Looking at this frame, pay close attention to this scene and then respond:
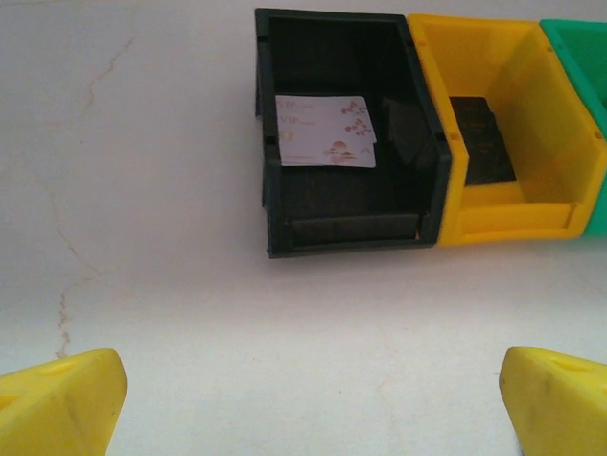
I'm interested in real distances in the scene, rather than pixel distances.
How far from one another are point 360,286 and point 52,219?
23.1cm

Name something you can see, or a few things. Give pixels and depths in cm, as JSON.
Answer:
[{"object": "black card", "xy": [480, 141], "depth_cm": 34.2}, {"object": "black bin", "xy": [345, 226], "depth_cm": 25.0}, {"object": "white card", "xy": [325, 143], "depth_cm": 31.9}, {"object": "yellow bin", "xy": [506, 218], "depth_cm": 27.0}]

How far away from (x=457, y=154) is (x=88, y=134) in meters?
0.28

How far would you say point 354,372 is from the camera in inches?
9.92

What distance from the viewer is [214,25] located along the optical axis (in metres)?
0.38

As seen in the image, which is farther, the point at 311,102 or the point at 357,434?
the point at 311,102

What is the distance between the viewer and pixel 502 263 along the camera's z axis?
0.982ft

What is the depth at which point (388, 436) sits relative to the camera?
237 millimetres

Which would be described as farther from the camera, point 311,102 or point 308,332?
point 311,102

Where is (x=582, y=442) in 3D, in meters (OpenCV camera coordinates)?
(0.050, 0.039, 0.067)

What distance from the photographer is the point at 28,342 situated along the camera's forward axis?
23.8cm

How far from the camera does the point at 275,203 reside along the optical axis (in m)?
0.23

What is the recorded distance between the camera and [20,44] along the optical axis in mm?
341

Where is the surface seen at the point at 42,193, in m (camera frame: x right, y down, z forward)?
(-0.196, -0.026, 0.282)

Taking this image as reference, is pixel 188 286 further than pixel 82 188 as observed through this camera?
No

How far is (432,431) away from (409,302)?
8.4 centimetres

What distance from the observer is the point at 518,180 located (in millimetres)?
333

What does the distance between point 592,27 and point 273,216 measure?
0.33 metres
